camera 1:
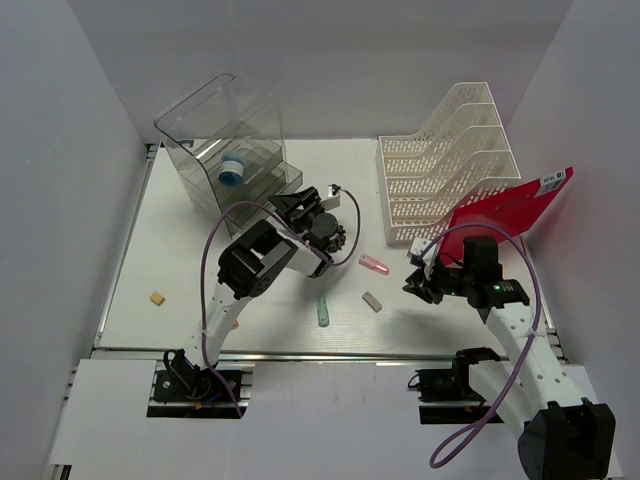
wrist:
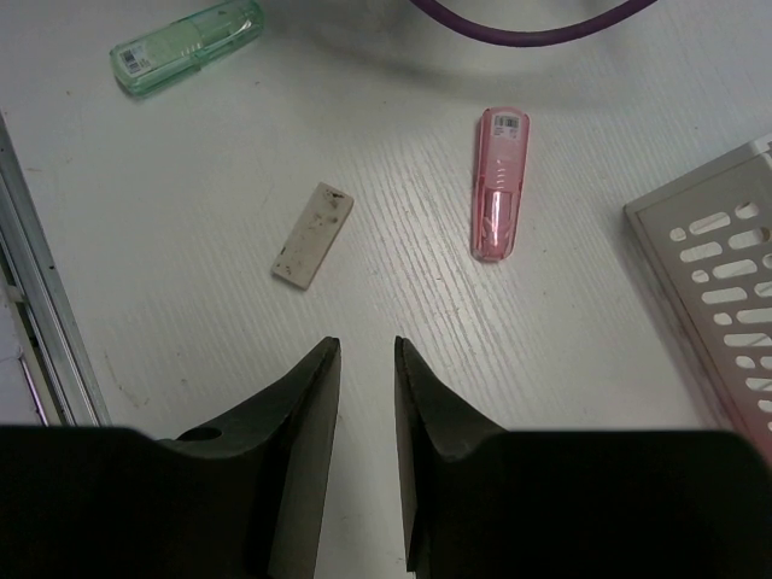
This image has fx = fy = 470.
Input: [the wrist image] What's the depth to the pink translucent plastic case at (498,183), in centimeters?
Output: 25.4 cm.
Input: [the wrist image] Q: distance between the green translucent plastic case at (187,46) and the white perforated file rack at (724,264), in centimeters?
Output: 29.5 cm.
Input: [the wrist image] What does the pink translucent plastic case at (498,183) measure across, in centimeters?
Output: 2.6 cm.
